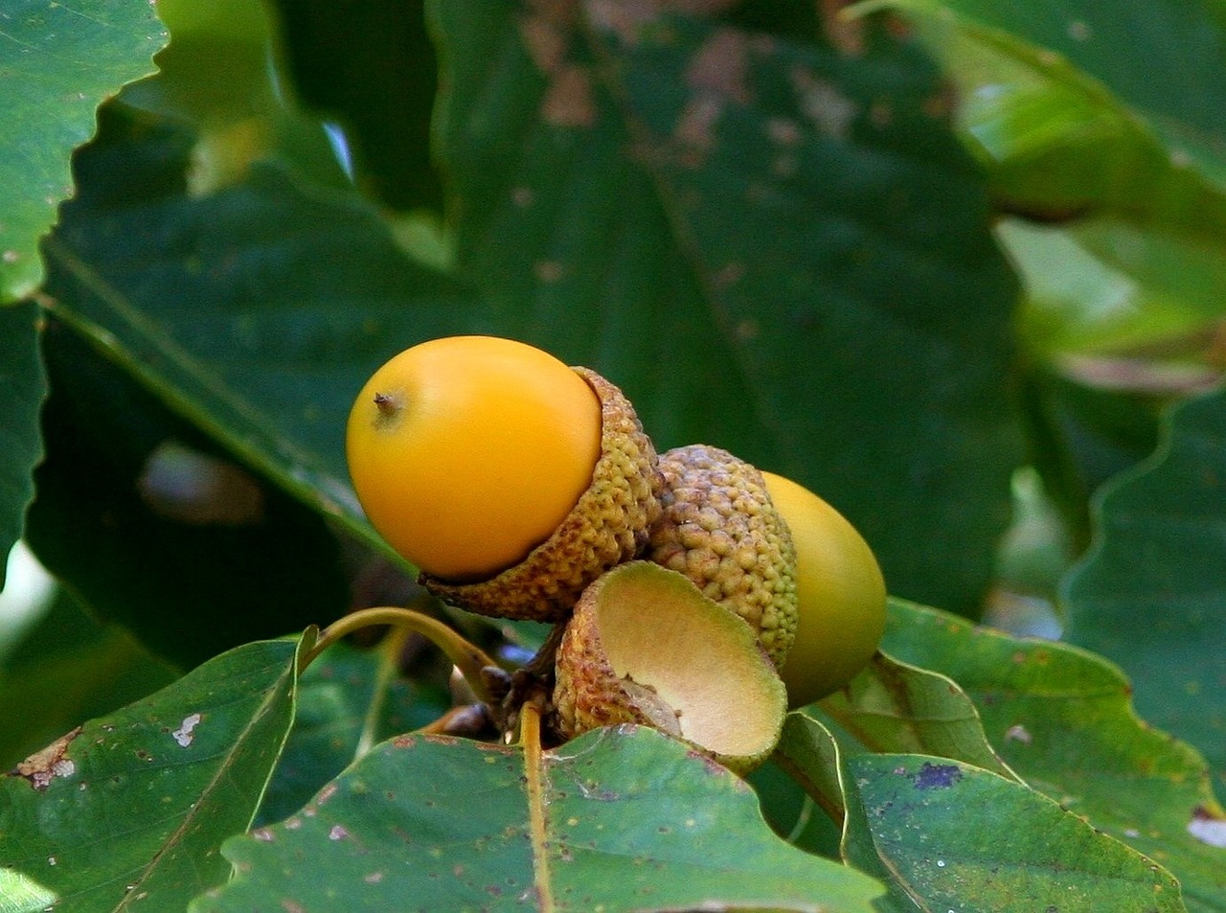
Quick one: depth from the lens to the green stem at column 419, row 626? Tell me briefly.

Around 7.2 inches.

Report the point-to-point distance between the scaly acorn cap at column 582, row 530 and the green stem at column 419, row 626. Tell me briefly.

It comes to 0.8 inches.

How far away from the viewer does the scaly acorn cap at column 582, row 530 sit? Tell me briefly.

Depth: 6.7 inches.

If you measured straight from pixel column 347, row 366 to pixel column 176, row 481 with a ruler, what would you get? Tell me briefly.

Somewhere around 1.0 inches.

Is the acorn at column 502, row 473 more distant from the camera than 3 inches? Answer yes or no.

Yes

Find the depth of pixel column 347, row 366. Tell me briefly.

9.7 inches, roughly.

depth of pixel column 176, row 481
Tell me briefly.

Close to 9.7 inches.

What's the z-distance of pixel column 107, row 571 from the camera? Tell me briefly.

I'd say 9.3 inches.

